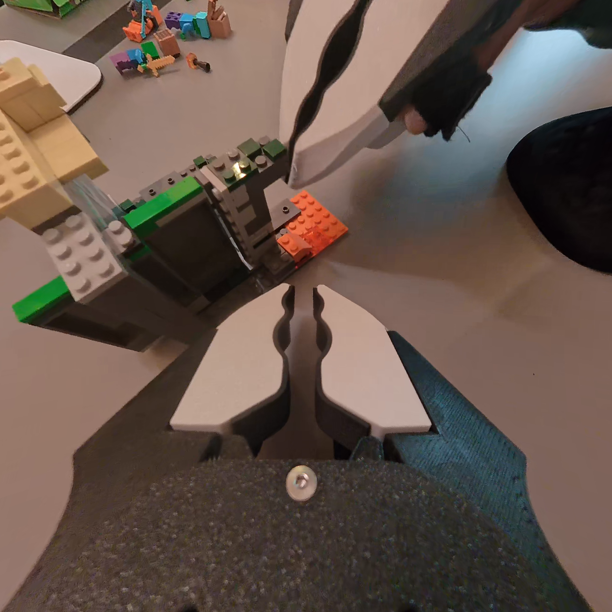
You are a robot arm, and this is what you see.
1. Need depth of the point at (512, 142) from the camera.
20.6 centimeters.
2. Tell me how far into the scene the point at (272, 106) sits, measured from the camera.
23.3 centimeters.
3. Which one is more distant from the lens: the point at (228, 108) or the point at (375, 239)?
The point at (228, 108).
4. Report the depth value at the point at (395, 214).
18.8 centimeters.
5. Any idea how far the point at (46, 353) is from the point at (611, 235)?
35.5 centimeters.
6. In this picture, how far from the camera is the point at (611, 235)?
15.5 centimeters.
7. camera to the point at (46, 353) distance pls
16.1 centimeters.
